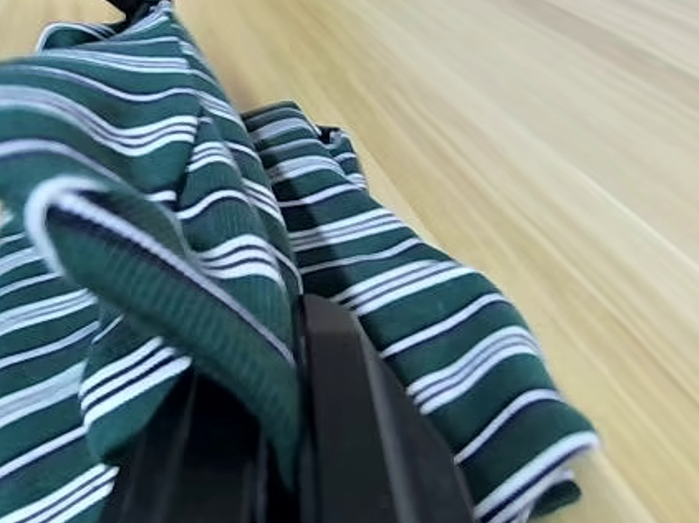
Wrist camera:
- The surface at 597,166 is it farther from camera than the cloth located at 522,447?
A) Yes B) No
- A) Yes
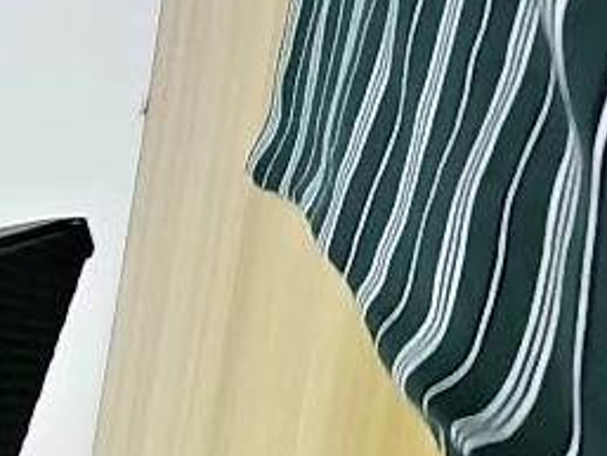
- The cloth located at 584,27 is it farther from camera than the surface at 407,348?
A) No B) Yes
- A) No
